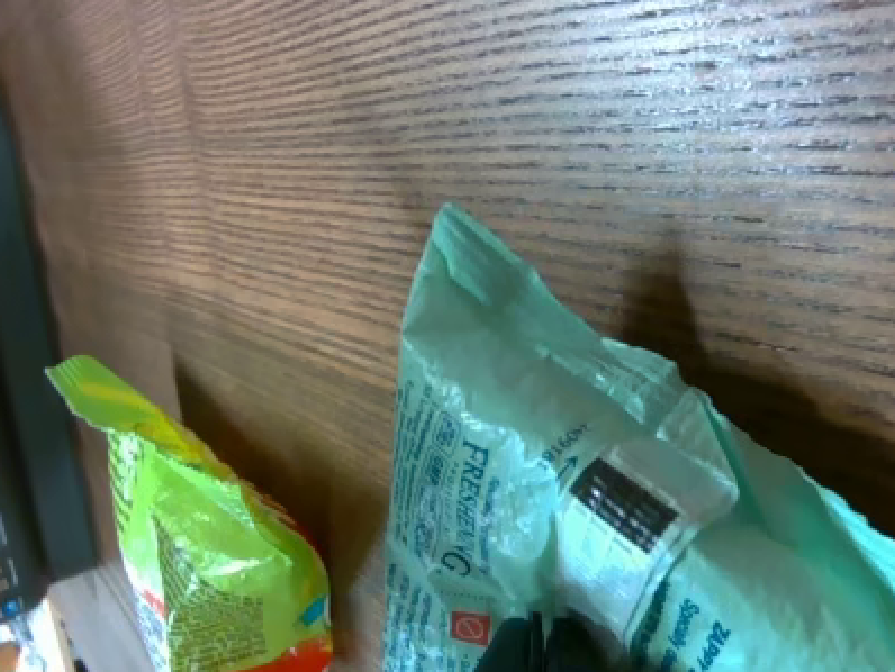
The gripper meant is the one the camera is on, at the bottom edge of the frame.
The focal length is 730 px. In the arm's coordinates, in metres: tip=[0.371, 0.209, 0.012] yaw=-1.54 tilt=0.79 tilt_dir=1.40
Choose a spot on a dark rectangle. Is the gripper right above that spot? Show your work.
Dark rectangle: at (608, 491)
Going straight down, the gripper lands at: (660, 578)
Offset right in the image ≈ 0.014 m, after correcting for the viewing angle (in raw pixels, the point is left of the landing spot)
Offset up in the image ≈ 0.029 m
Image right, in the arm's axes = (cos(yaw), sin(yaw)) = (cos(-1.54), sin(-1.54)) = (0.031, -1.000)
Image up, in the arm's axes = (-sin(yaw), cos(yaw)) = (1.000, 0.031)
Move = offset right * image right + offset up * image up = 0.014 * (0.031, -1.000) + 0.029 * (1.000, 0.031) = (0.029, -0.013) m
Target = tip + move = (0.371, 0.209) + (0.029, -0.013) = (0.400, 0.196) m
Length of the move = sqrt(0.029^2 + (-0.013)^2) = 0.032 m
Lined up (within 0.02 m)? 0.032 >= 0.02, so no
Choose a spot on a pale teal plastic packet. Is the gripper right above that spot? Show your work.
Pale teal plastic packet: at (817, 657)
Going straight down, the gripper lands at: (660, 578)
Offset right in the image ≈ 0.036 m
Offset up in the image ≈ 0.018 m, after correcting for the viewing angle (in raw pixels, the point is below the landing spot)
Image right, in the arm's axes = (cos(yaw), sin(yaw)) = (cos(-1.54), sin(-1.54)) = (0.031, -1.000)
Image up, in the arm's axes = (-sin(yaw), cos(yaw)) = (1.000, 0.031)
Move = offset right * image right + offset up * image up = 0.036 * (0.031, -1.000) + 0.018 * (1.000, 0.031) = (0.019, -0.035) m
Target = tip + move = (0.371, 0.209) + (0.019, -0.035) = (0.390, 0.174) m
Length of the move = sqrt(0.019^2 + (-0.035)^2) = 0.040 m
Lined up (within 0.02 m)? 0.040 >= 0.02, so no
